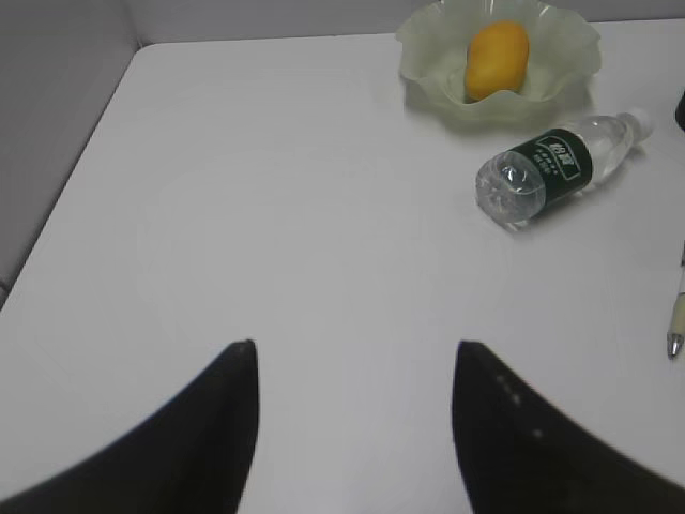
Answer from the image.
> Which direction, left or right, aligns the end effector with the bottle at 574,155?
Right
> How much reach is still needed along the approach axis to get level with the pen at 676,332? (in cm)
21.9 cm
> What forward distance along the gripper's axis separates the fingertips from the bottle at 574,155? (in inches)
12.7 in
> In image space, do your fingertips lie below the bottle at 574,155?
Yes
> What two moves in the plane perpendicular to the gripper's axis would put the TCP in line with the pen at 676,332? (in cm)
22.5 cm to the right; 11.6 cm down
